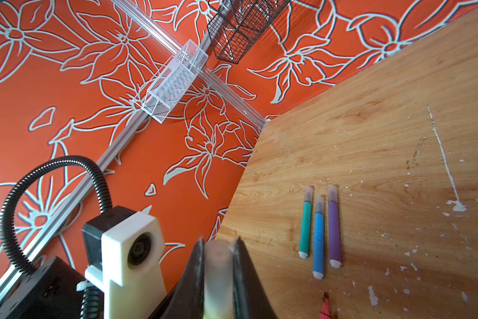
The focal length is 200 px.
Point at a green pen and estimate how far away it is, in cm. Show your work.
Pixel: (305, 223)
Edge pixels: (303, 258), (308, 186)
Apparent size = √((308 − 303)² + (258 − 186)²) = 72 px
Actual size ≈ 13.6 cm
Depth = focal length × actual size / apparent size = 200 × 13.6 / 72 = 37.8 cm
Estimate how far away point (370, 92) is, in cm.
45.1
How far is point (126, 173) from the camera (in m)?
0.637
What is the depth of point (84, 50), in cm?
67.6
